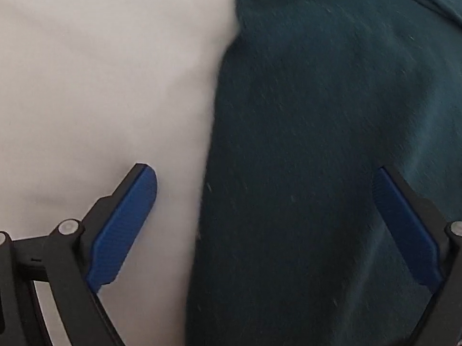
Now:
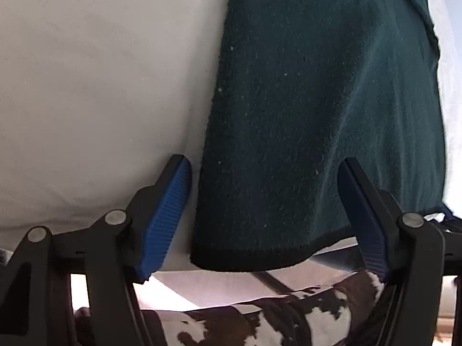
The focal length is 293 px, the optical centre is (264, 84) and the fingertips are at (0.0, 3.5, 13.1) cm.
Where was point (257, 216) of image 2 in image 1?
out of view
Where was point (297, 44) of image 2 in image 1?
[310, 157]
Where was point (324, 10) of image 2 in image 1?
[350, 101]
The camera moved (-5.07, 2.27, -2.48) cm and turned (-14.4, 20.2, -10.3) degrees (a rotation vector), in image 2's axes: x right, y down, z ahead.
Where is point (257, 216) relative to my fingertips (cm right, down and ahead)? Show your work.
Same point in image 1: out of view, so can't triangulate
Depth ~ 11.9 cm
Right of the camera ~ -0.3 cm
Down from the camera ~ 5.8 cm
Offset = (right, down, depth) - fingertips = (-0.3, 5.8, 11.9) - (0.0, 3.5, 13.1) = (-0.3, 2.3, -1.2) cm
Between the fingers? no
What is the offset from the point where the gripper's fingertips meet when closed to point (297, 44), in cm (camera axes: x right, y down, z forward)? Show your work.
Same point in image 1: (310, 157)
Lens distortion: small
Corrected for the turn = (310, 157) rotated by (14.4, -20.2, 10.3) degrees = (199, 80)
Shift in x = 199 - 297 = -98 px
Pixels from centre = 199 - 264 = -65 px
Depth = (focal length * move right - pixels from centre * move ahead) / shift = (293 * (-5.07) - (-65) * (-2.48)) / (-98) = (-1485.51 - 161.2) / (-98) = -1646.71 / (-98) = 16.8 cm
Right of the camera = (x - centre x) * depth / focal length = (297 - 264) * 16.8 / 293 = 1.9 cm
Down from the camera = (y - centre y) * depth / focal length = (44 - 84) * 16.8 / 293 = -2.3 cm
Offset = (right, down, depth) - fingertips = (1.9, -2.3, 16.8) - (0.0, 3.5, 13.1) = (1.9, -5.8, 3.7) cm
Between the fingers? no
